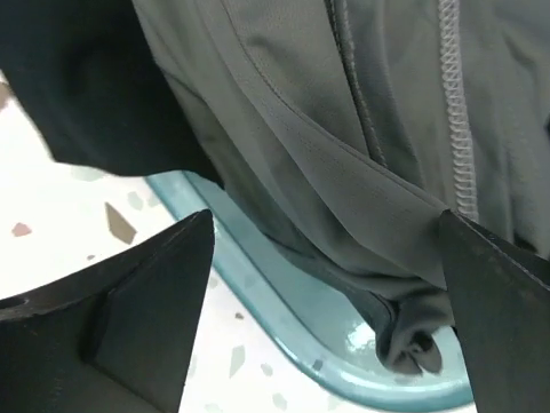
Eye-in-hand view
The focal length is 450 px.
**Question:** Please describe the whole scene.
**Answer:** A grey-green garment with visible stitching hangs down into a shiny light blue tray with rounded corners. The tray sits on a white surface speckled with coloured chips, and there is a black shape at the upper left. Two dark gripper fingers reach in from the lower left and right.

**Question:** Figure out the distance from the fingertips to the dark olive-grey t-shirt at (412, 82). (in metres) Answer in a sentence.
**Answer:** I'd put it at 0.059m.

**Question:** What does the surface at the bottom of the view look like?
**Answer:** White with coloured speckles, like terrazzo

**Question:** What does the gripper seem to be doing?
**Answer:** Handling a piece of clothing

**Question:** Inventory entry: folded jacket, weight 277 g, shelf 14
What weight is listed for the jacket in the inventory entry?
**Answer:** 277 g

